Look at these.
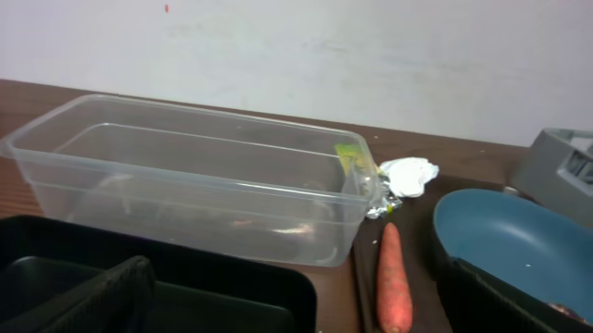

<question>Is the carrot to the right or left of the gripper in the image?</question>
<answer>Right.</answer>
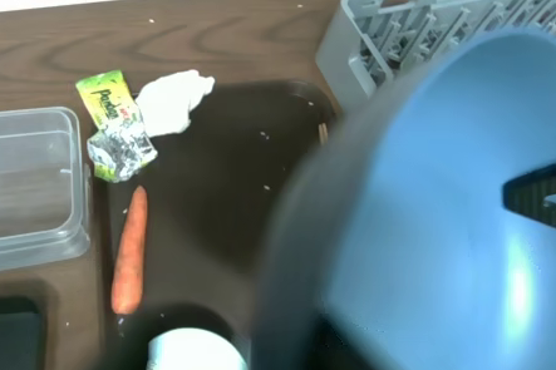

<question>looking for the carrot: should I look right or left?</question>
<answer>Left.</answer>
